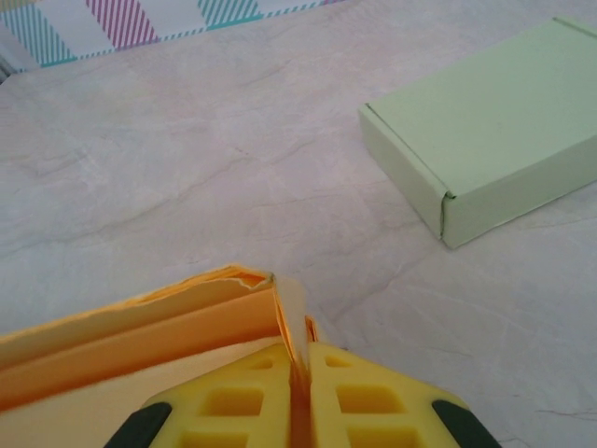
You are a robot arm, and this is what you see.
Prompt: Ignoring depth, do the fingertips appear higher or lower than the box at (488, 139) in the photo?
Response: lower

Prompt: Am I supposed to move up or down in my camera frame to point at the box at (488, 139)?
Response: up

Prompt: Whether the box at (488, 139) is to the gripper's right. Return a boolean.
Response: true

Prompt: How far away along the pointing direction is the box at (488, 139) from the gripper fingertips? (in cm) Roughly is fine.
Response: 13 cm

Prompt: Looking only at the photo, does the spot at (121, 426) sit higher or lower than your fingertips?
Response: lower

